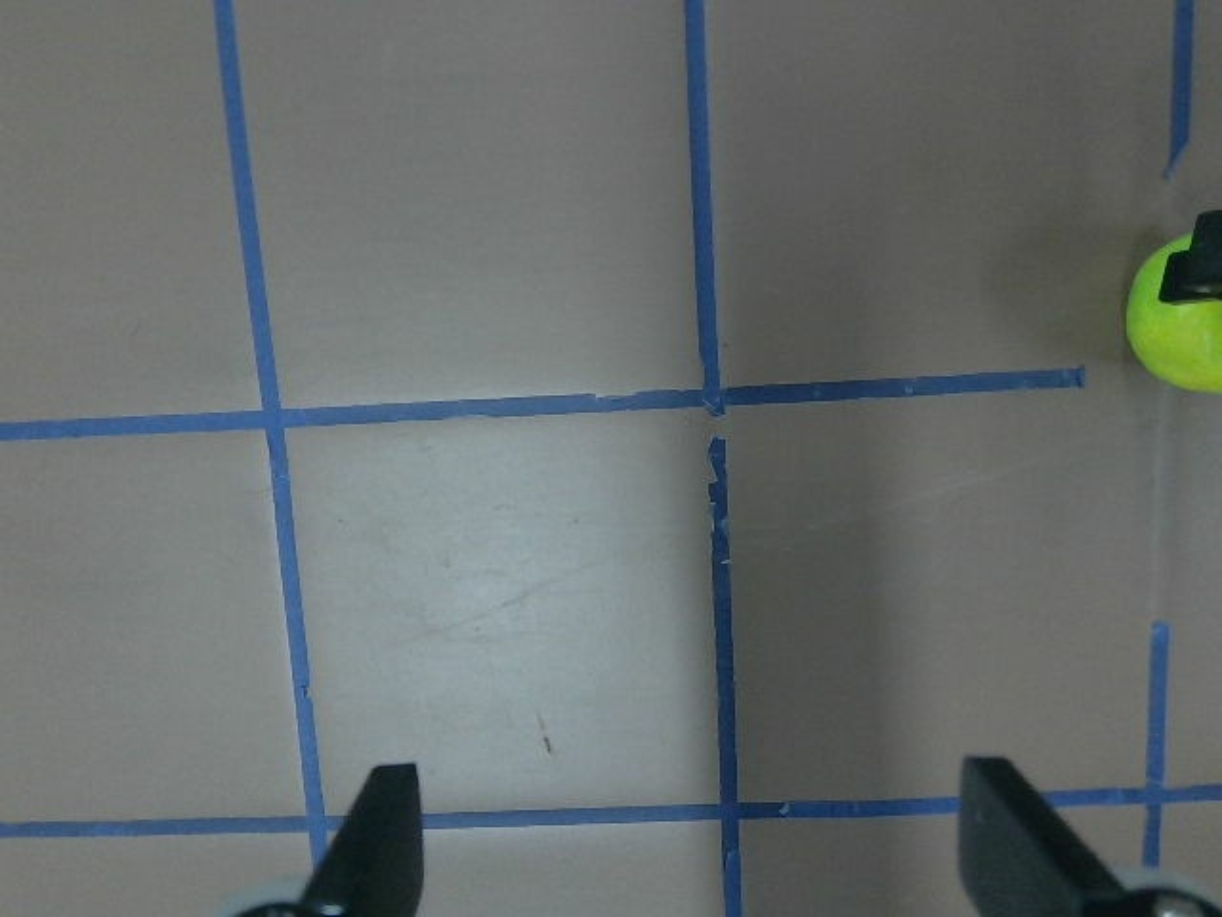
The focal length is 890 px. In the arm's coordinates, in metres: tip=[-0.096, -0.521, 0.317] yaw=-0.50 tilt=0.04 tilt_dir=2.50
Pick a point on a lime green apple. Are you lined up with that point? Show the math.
Lime green apple: pixel (1173, 335)
Spot straight below the gripper: (664, 502)
Error right in the picture: about 0.239 m
Error up in the picture: about 0.083 m
Picture right, in the arm's axes = (cos(yaw), sin(yaw)) = (cos(-0.50), sin(-0.50)) = (0.878, -0.479)
Picture up, in the arm's axes = (-sin(yaw), cos(yaw)) = (0.479, 0.878)
Move = error right * picture right + error up * picture up = 0.239 * (0.878, -0.479) + 0.083 * (0.479, 0.878) = (0.250, -0.042) m
New position = tip + move = (-0.096, -0.521) + (0.250, -0.042) = (0.154, -0.563) m
Distance to move = sqrt(0.250^2 + (-0.042)^2) = 0.254 m
Lined up (within 0.02 m)? 0.254 >= 0.02, so no
